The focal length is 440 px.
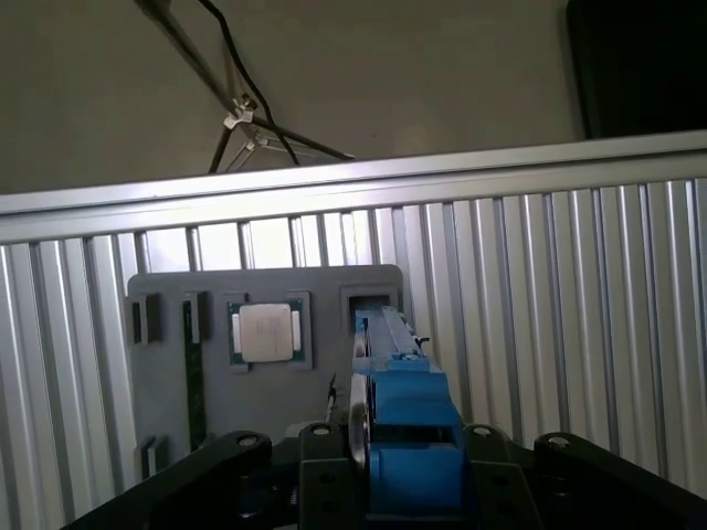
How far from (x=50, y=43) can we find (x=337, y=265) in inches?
48.20

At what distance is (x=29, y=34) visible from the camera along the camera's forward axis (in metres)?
1.104

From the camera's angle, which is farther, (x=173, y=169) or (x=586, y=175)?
(x=173, y=169)

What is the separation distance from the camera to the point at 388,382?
12.6cm

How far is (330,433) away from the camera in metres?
0.113

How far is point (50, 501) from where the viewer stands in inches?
12.87

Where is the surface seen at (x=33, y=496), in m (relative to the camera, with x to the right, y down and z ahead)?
(-0.241, 0.170, 0.326)

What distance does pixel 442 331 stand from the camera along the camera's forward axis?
34.3 cm

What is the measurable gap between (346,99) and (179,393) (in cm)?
96.7

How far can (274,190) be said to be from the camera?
337 mm

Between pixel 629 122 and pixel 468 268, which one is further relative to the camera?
pixel 629 122

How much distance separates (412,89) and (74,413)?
106.0cm

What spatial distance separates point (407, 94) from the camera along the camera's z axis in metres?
1.135

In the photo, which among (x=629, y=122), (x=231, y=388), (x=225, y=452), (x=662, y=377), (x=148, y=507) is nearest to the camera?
(x=148, y=507)

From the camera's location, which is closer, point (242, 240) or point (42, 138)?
point (242, 240)

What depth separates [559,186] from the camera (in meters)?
0.349

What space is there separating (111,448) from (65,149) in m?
1.045

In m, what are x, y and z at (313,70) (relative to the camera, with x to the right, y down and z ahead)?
(-0.103, -0.519, 1.123)

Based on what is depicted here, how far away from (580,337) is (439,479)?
293 millimetres

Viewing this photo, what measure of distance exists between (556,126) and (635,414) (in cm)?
99.5

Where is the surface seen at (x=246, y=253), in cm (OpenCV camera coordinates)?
(-8.1, -1.4, 33.6)

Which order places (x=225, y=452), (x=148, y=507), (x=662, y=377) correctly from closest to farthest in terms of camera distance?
(x=148, y=507), (x=225, y=452), (x=662, y=377)

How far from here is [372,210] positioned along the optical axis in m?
0.341
